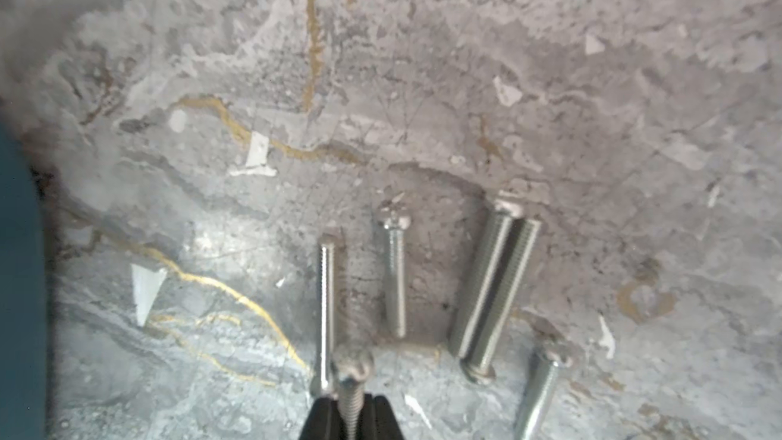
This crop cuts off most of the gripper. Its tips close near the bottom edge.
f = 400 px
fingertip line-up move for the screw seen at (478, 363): right: 3.1 cm / up: 0.2 cm
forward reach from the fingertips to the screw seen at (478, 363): 1.4 cm
